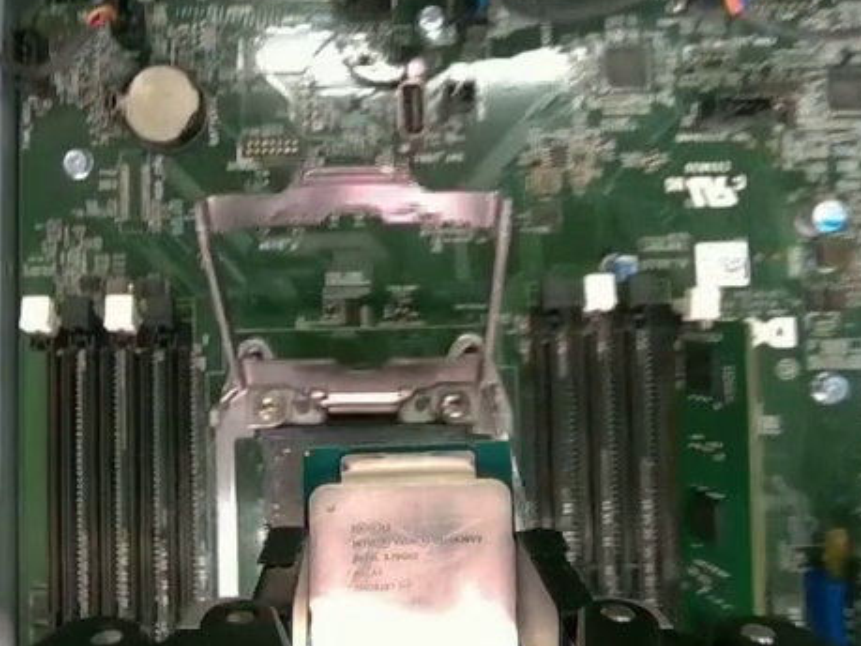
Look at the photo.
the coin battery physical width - 2.0 centimetres
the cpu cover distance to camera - 19.5 centimetres
